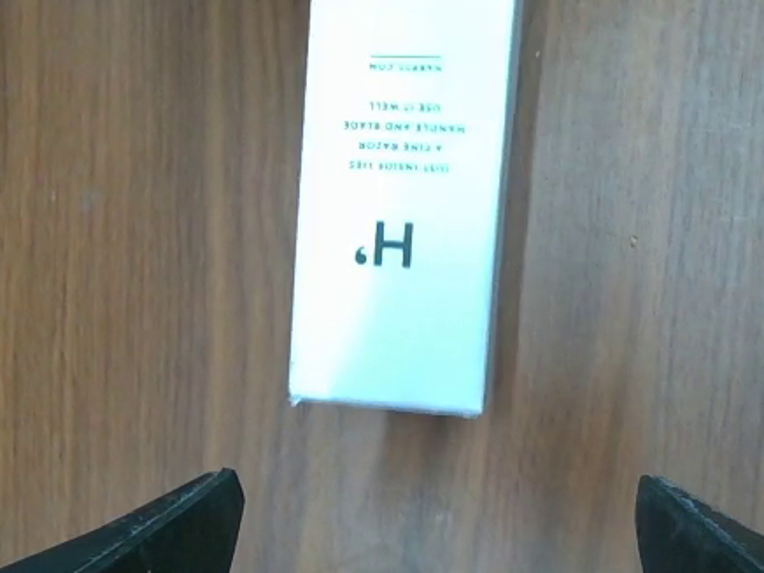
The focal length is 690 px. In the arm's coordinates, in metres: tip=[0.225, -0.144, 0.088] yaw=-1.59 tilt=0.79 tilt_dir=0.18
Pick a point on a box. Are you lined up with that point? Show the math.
Box: pixel (414, 30)
Spot straight below the gripper: (490, 436)
Gap right in the image ≈ -0.015 m
Gap up in the image ≈ 0.115 m
Image right, in the arm's axes = (cos(yaw), sin(yaw)) = (cos(-1.59), sin(-1.59)) = (-0.019, -1.000)
Image up, in the arm's axes = (-sin(yaw), cos(yaw)) = (1.000, -0.019)
Move = gap right × image right + gap up × image up = -0.015 × (-0.019, -1.000) + 0.115 × (1.000, -0.019) = (0.115, 0.013) m
Target = tip + move = (0.225, -0.144) + (0.115, 0.013) = (0.340, -0.131) m
Length of the move = √(0.115² + 0.013²) = 0.116 m
Lined up (within 0.02 m)? 0.116 ≥ 0.02, so no
